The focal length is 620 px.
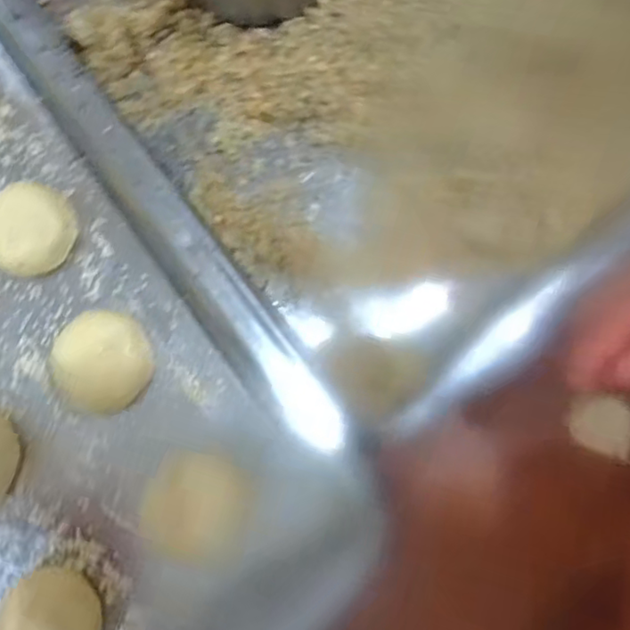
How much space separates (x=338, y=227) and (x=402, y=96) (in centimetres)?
9.2

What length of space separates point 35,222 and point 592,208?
1.087ft

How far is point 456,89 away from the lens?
1.259 ft

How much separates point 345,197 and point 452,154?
0.233 ft

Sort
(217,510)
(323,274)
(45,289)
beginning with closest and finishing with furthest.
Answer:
(217,510) < (45,289) < (323,274)

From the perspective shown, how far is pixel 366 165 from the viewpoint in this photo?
1.314ft

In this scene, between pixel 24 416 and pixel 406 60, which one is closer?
pixel 24 416

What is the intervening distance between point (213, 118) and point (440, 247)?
6.74 inches

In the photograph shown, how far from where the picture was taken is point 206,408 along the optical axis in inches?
13.41

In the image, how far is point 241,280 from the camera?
350 millimetres

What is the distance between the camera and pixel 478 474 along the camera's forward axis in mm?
393

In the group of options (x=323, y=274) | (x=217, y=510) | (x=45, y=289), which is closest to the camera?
(x=217, y=510)

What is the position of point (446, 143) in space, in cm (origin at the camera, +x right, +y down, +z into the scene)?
(8.0, -10.8, 39.0)

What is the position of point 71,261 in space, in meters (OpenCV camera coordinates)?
(-0.147, -0.032, 0.356)

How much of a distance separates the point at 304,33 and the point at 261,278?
17.0 cm

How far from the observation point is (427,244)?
39.5 cm

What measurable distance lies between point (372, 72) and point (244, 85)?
8.6cm

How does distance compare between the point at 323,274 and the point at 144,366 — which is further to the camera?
the point at 323,274

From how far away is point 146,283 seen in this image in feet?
1.161

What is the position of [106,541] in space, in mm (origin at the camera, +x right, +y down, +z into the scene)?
(-111, 116, 333)

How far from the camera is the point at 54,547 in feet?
1.084

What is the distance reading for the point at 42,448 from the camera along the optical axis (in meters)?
0.338

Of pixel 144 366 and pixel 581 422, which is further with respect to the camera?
pixel 581 422
